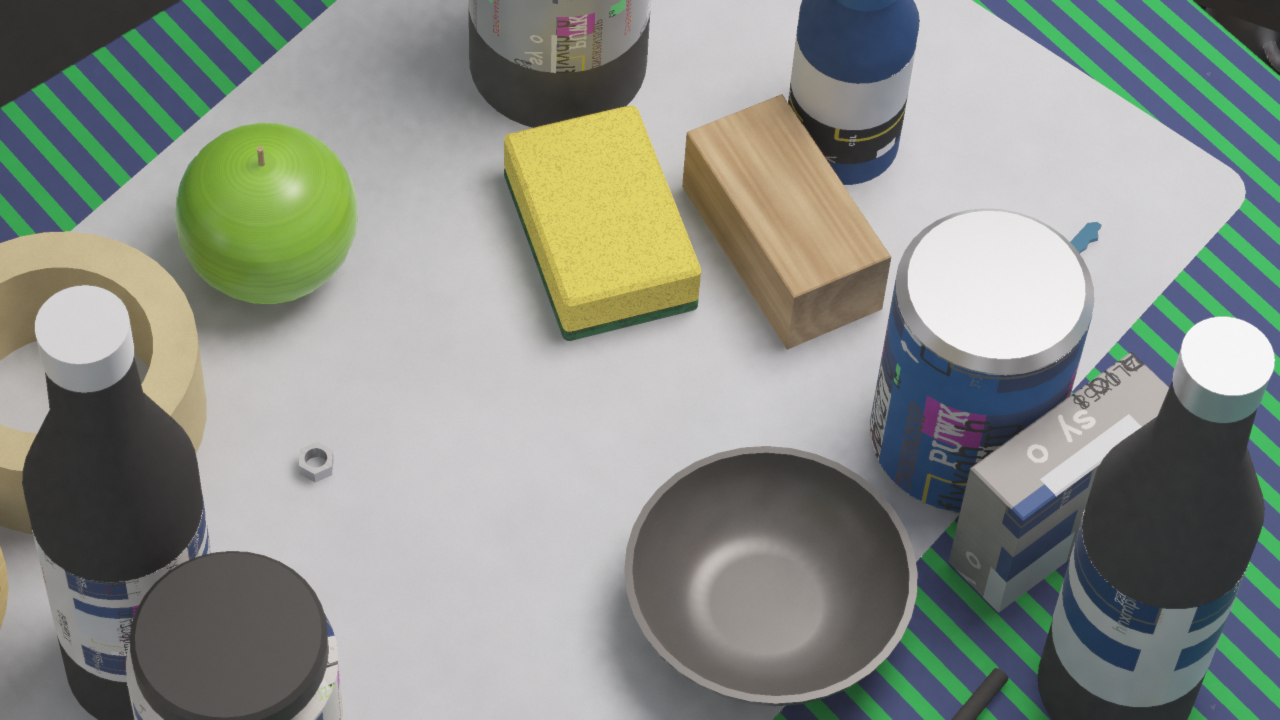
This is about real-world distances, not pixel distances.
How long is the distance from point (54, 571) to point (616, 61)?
35.1cm

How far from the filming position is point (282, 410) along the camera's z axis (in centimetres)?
132.4

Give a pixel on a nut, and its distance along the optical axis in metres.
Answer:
(312, 453), 1.310 metres

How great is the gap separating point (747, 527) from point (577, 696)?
97 millimetres

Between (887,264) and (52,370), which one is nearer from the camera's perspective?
(52,370)

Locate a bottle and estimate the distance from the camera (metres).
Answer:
(1163, 542), 1.133 metres

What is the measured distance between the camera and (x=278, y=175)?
1.304m

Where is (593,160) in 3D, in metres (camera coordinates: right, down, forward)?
(-0.019, -0.081, 1.361)

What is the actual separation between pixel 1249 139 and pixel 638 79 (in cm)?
26.0

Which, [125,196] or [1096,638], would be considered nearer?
[1096,638]

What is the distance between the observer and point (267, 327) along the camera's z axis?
1.345 metres

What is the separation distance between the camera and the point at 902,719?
126.1 centimetres

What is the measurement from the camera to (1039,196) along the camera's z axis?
1394mm

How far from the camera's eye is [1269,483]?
4.340ft

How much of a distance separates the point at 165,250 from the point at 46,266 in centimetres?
7.5

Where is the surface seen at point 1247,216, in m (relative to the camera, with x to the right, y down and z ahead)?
(0.253, -0.060, 1.393)

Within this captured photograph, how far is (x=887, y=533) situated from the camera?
1.277 meters

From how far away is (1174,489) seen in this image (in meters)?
1.119
